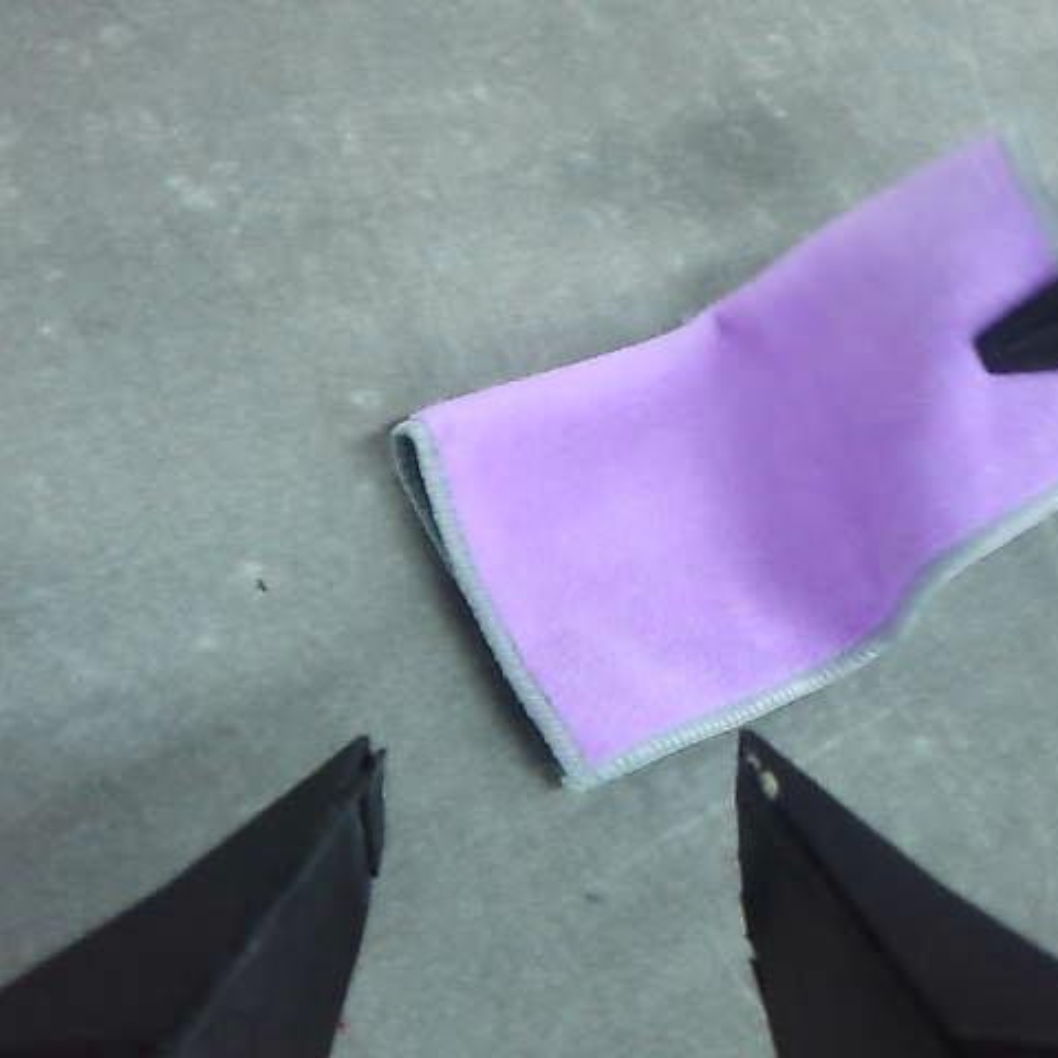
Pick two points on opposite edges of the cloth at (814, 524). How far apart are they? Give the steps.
Real size ≈ 13.1 cm
Endpoints: (710, 310), (876, 651)
Size in pixels = √((876 - 710)² + (651 - 310)²) = 379 px
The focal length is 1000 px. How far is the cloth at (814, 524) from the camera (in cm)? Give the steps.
Distance = focal length · real size / size in pixels = 1000 · 13.1 / 379 = 34.6 cm
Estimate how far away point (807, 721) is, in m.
0.311
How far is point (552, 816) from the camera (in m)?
0.275
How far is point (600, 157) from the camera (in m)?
0.395
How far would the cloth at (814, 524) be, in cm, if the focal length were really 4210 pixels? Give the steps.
Distance = focal length · real size / size in pixels = 4210 · 13.1 / 379 = 145.5 cm
